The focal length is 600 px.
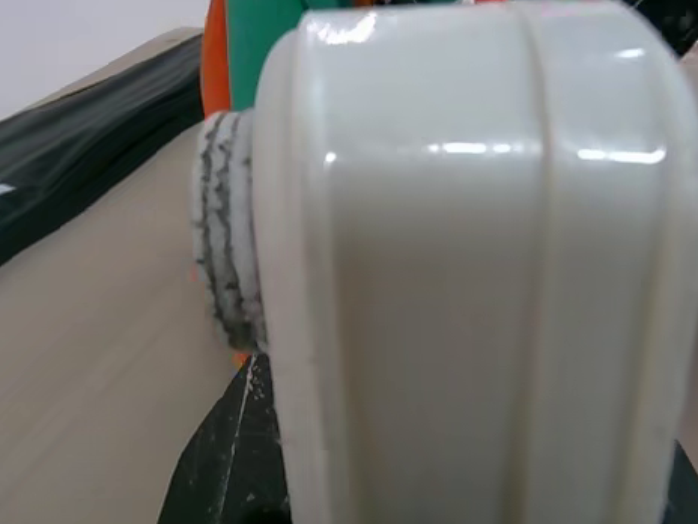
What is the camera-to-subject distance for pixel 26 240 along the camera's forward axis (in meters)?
0.44

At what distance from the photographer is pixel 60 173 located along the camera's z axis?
1.548ft

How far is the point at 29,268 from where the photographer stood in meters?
0.42

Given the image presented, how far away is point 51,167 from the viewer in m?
0.47

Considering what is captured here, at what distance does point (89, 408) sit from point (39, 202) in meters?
0.21

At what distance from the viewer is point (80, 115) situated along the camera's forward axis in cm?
55.8

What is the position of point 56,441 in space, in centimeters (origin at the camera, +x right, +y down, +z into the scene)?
(-14.5, 8.9, 28.9)

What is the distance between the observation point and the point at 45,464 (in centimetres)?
27.9

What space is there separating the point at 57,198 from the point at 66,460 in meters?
0.25

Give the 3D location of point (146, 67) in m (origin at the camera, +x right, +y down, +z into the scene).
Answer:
(-0.221, -0.214, 0.656)

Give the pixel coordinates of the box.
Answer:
(486, 313)

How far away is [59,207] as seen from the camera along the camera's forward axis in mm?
463

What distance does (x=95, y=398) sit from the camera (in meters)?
0.31
